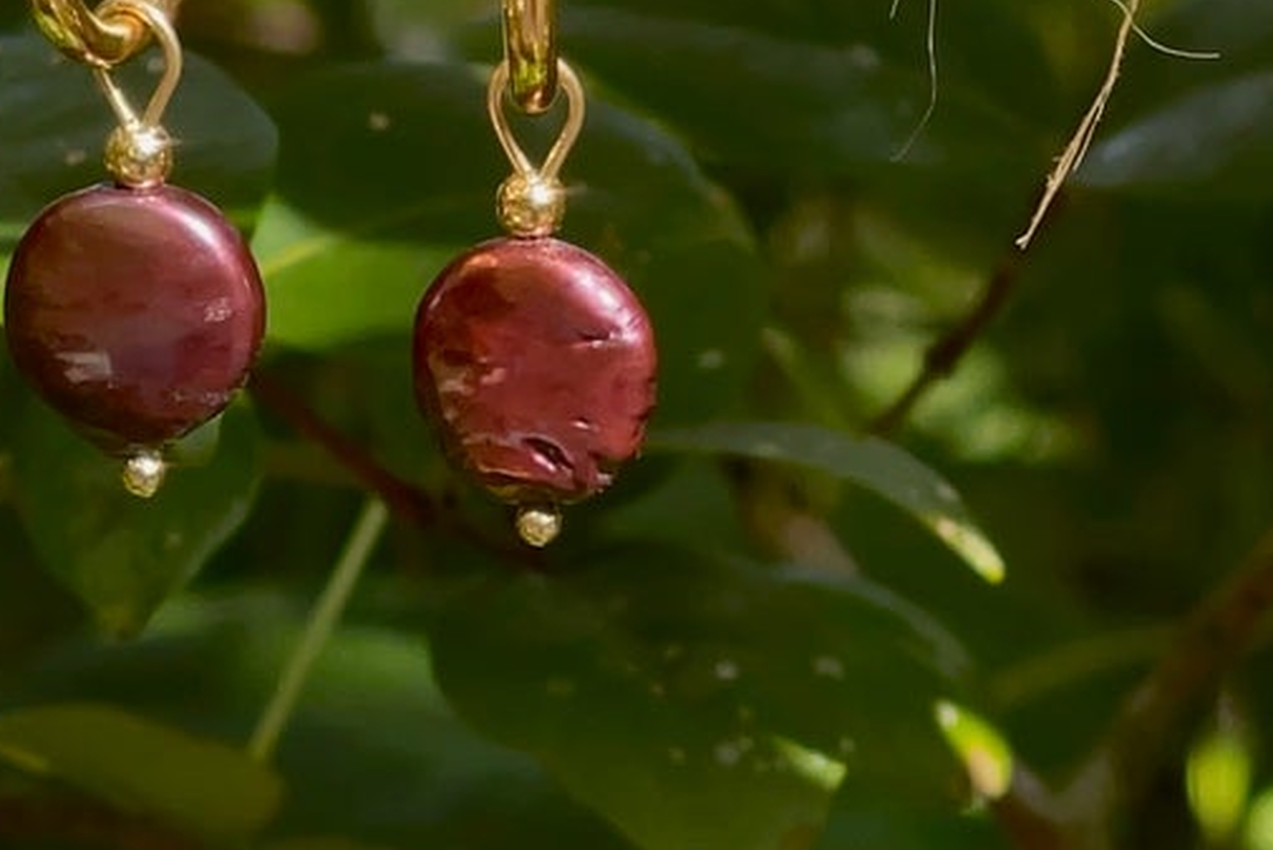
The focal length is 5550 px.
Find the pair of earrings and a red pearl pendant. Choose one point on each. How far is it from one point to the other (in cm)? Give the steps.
Pair of earrings: at (187, 268), depth ≈ 25.0 cm
Red pearl pendant: at (538, 369), depth ≈ 24.9 cm
Offset in the image plane ≈ 1.6 cm
Depth offset = 25.0 - 24.9 = 0.1 cm
Distance = √(offset in the image plane² + depth offset²) = √(1.6² + 0.1²) = 1.6 cm
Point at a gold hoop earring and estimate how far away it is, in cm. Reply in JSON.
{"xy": [129, 238], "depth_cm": 25.0}
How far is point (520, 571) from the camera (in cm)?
32.8
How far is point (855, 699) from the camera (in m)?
0.316
